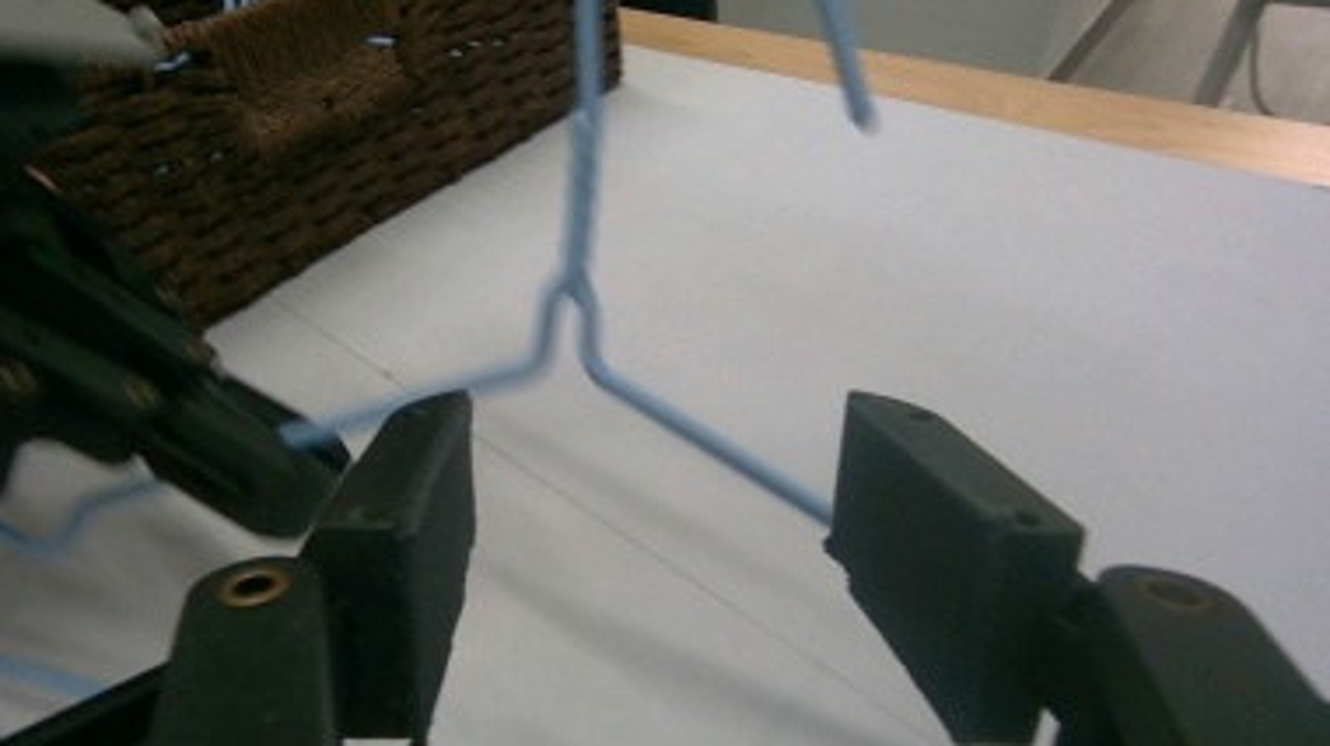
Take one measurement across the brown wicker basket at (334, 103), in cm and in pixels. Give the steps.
Actual span ≈ 20.5 cm
Edge pixels: (43, 157), (495, 157)
Span in the image = 495 - 43 = 452 px
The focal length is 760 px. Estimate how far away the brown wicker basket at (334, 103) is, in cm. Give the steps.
Distance from the camera = focal length × actual span / span in the image = 760 × 20.5 / 452 = 34.5 cm
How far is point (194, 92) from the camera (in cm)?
28.8
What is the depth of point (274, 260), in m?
0.345
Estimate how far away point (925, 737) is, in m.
0.182
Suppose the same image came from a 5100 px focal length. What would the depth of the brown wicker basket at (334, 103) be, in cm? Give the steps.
Distance from the camera = focal length × actual span / span in the image = 5100 × 20.5 / 452 = 231.3 cm
